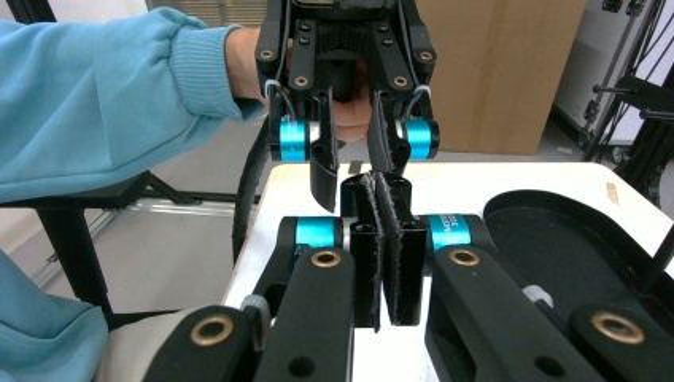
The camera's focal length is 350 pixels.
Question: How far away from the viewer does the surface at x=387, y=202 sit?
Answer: about 3.6 inches

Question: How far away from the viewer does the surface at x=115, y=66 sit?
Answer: about 11.1 inches

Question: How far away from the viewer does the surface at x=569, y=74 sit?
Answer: about 82.1 inches

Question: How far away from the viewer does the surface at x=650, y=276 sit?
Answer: about 13.6 inches

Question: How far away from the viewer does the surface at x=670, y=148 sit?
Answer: about 45.1 inches

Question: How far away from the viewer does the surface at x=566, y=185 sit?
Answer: about 21.7 inches

